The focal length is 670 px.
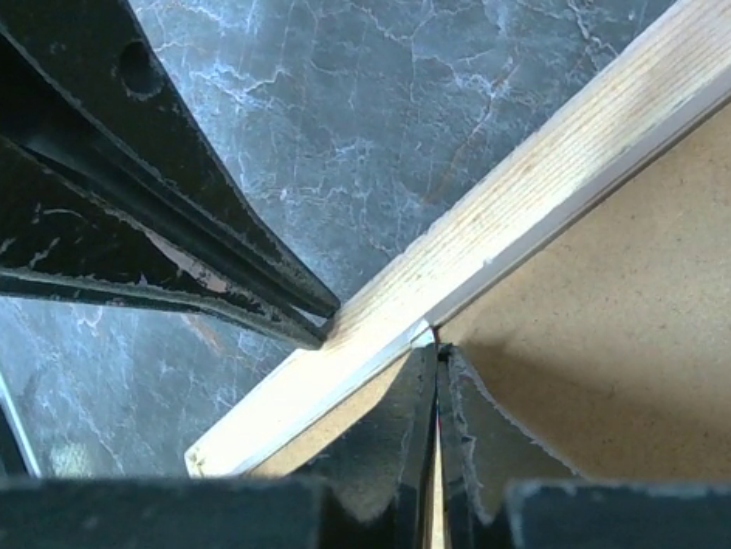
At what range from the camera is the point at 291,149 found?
21.2cm

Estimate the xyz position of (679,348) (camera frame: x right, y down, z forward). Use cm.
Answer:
(5.6, 1.3, 11.4)

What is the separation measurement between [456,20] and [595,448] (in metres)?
0.106

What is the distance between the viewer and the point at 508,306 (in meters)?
0.141

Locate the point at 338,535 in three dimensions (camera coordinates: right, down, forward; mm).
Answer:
(-1, 15, 38)

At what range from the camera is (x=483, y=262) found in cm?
13.4

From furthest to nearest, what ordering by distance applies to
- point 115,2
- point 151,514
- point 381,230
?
point 381,230, point 115,2, point 151,514

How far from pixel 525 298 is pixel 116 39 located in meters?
0.087

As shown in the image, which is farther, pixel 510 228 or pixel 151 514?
pixel 510 228

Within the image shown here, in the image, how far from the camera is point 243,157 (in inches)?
9.10

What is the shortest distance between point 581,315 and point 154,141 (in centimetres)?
8.4

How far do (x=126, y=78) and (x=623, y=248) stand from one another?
0.090 metres

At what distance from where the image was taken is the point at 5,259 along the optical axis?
0.102 meters

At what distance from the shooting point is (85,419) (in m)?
0.331

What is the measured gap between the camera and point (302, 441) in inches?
7.61

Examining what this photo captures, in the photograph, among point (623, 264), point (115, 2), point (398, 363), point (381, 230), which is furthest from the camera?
point (381, 230)

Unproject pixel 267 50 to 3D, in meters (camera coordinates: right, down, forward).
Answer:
(-0.031, -0.072, 0.221)

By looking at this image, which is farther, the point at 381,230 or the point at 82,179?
the point at 381,230

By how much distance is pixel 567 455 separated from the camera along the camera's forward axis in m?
0.130

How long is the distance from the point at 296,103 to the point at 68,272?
0.377 ft

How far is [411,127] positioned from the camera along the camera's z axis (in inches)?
6.90

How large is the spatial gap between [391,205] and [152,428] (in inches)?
6.26

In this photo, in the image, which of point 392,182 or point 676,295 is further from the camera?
point 392,182
